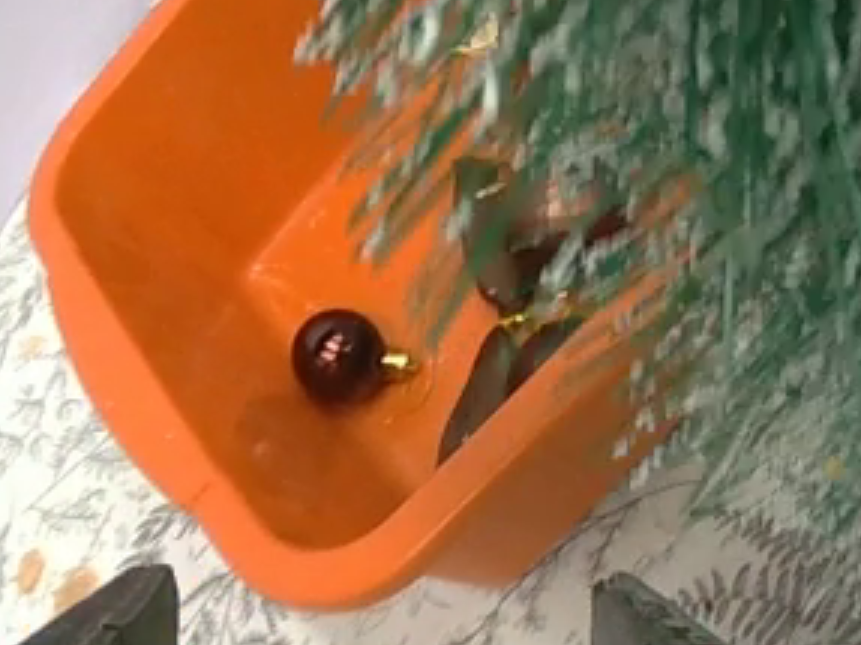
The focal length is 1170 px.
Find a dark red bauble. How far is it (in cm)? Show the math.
Pixel: (340, 349)
Endpoints: (334, 309), (343, 402)
Size in the image = √((343 - 334)² + (402 - 309)²) = 93 px
Actual size ≈ 3.6 cm
Depth = focal length · actual size / size in the image = 1170 · 3.6 / 93 = 45.3 cm
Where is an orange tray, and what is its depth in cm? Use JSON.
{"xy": [193, 193], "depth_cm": 50.4}
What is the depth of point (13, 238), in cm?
67.3
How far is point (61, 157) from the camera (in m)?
0.469
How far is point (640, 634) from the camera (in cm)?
12.0
